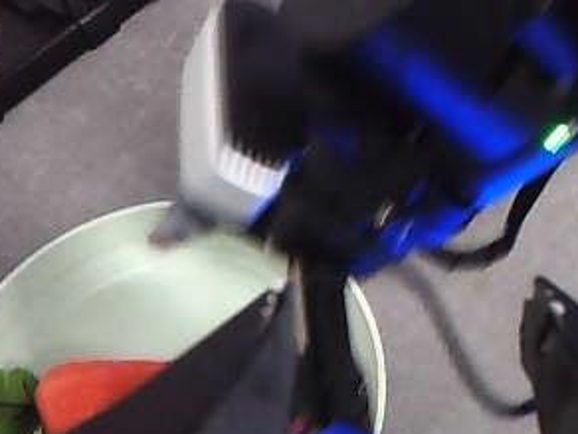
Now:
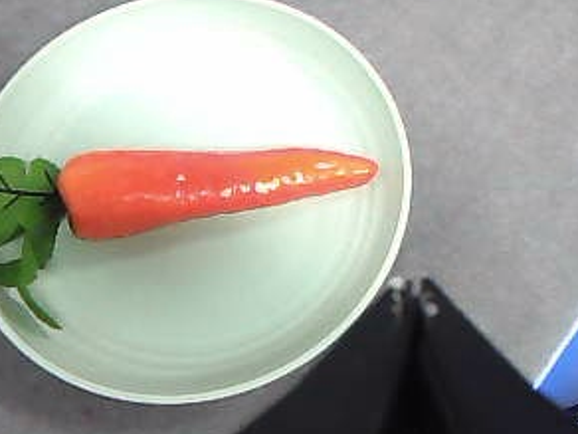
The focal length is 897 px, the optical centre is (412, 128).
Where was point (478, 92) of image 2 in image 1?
[450, 296]
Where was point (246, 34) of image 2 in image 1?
[228, 241]
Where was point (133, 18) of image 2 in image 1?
[120, 226]
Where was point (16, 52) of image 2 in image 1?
[3, 258]
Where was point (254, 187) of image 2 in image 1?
hidden
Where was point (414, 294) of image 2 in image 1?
on the gripper
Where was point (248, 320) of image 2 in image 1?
out of view
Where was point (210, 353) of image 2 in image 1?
out of view
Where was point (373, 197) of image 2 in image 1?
hidden
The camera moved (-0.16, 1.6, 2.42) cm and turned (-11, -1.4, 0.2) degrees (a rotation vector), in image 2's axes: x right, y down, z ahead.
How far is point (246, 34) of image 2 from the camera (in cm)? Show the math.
In image 1: (228, 241)
Lens distortion: small
Without the rotation = (228, 241) rotated by (11, 1.4, -0.2) degrees = (252, 69)
Shift in y = 69 - 34 = 35 px
Pixels from centre = 69 - 128 = -59 px
Depth = (focal length * move down - pixels from centre * move ahead) / shift = (897 * 1.6 - (-59) * 2.42) / 35 = (1435.2 - (-142.78)) / 35 = 1577.98 / 35 = 45.1 cm
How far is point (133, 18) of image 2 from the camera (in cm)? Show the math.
In image 1: (120, 226)
Lens distortion: small
Without the rotation = (120, 226) rotated by (11, 1.4, -0.2) degrees = (145, 54)
Shift in y = 54 - 18 = 36 px
Pixels from centre = 54 - 128 = -74 px
Depth = (focal length * move down - pixels from centre * move ahead) / shift = (897 * 1.6 - (-74) * 2.42) / 36 = (1435.2 - (-179.08)) / 36 = 1614.28 / 36 = 44.8 cm
